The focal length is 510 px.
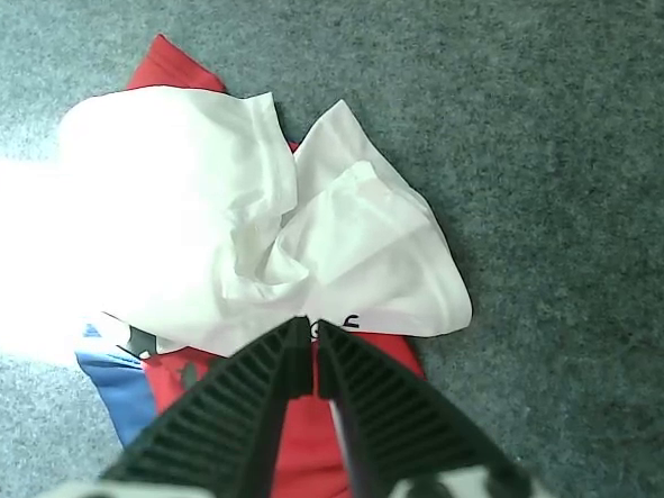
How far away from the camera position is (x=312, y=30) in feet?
1.14

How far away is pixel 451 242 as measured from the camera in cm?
30.8

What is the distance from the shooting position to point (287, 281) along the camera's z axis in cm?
26.4

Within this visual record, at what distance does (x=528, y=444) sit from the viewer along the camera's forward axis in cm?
28.3

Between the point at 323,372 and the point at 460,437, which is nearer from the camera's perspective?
the point at 460,437

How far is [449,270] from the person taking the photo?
0.923 feet

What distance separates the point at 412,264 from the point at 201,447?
0.667 feet

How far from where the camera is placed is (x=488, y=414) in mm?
289

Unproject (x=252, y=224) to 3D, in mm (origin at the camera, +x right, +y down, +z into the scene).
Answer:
(-42, -13, 265)

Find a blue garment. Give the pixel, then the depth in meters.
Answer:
(110, 385), 0.305 meters

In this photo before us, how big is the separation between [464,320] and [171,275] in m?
0.16

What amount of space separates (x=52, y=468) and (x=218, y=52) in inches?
11.58

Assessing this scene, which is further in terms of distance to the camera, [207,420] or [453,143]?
[453,143]

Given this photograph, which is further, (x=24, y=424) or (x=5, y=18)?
(x=5, y=18)

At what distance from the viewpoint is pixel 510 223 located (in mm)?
304

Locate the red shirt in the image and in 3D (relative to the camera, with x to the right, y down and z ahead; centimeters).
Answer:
(303, 461), at (-1.5, 11.2, 26.8)

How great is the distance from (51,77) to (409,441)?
0.39 metres

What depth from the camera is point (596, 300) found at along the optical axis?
0.29 metres

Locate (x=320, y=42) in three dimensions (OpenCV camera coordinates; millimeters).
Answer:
(-8, -140, 344)
